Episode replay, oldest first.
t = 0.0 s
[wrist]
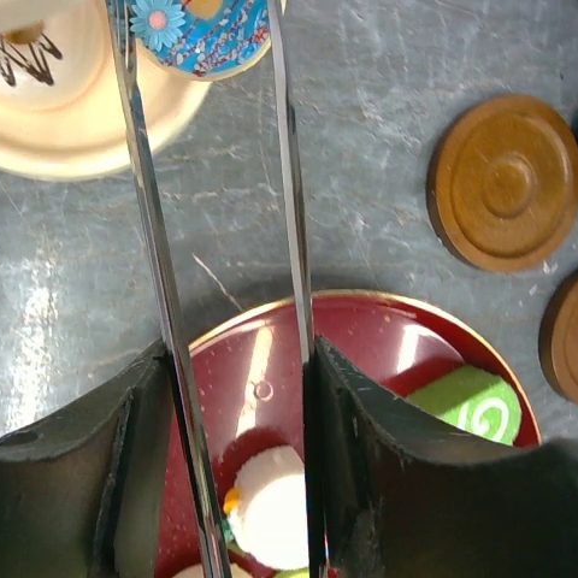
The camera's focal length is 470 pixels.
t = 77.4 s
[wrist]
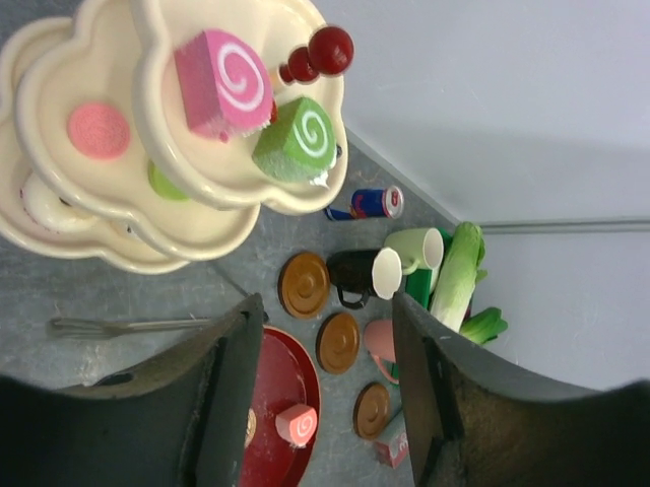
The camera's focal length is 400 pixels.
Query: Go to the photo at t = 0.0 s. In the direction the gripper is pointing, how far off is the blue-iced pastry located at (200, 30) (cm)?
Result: 11.2 cm
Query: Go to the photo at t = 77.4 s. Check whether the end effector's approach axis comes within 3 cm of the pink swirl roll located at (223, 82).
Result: no
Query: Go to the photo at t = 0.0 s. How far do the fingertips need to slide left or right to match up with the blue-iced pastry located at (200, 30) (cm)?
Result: 1.6 cm to the left
